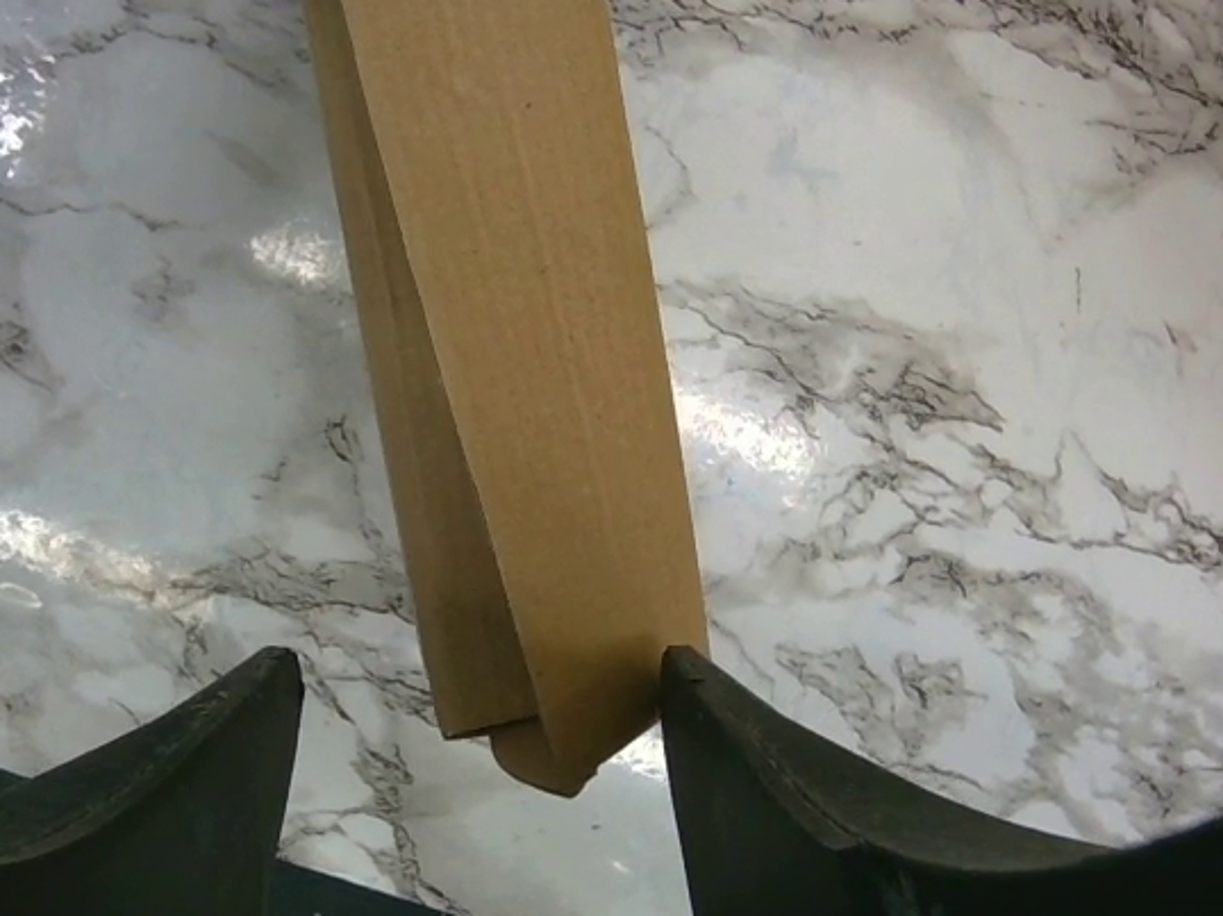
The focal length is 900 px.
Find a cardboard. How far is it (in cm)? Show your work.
Position in the image: (473, 112)
Edge pixels: (377, 408), (664, 359)
Span in pixels = √((664 - 377)² + (408 - 359)²) = 291 px
Actual span ≈ 5.0 cm
Depth = focal length × actual span / span in pixels = 900 × 5.0 / 291 = 15.5 cm
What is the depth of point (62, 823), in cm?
7.8
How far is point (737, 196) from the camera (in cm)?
25.7
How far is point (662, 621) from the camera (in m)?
0.159
